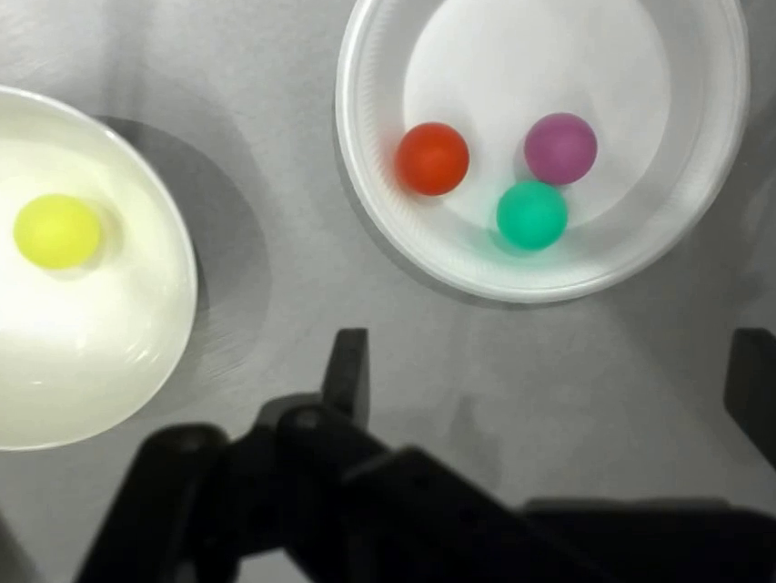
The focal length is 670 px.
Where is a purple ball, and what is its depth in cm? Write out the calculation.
Position in the image: (559, 148)
Opposite edges: (533, 175), (586, 122)
Apparent span = sqrt((586 - 533)**2 + (175 - 122)**2) = 75 px
Physical span ~ 3.8 cm
Depth = focal length * physical span / apparent span = 670 * 3.8 / 75 = 33.9 cm
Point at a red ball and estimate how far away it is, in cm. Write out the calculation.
Position in the image: (433, 158)
Opposite edges: (431, 123), (431, 196)
Apparent span = 196 - 123 = 73 px
Physical span ~ 3.9 cm
Depth = focal length * physical span / apparent span = 670 * 3.9 / 73 = 35.8 cm
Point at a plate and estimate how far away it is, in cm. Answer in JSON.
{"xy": [542, 35], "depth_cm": 36.9}
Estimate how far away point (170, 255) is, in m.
0.361
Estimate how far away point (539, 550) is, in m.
0.077
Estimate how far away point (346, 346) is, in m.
0.144
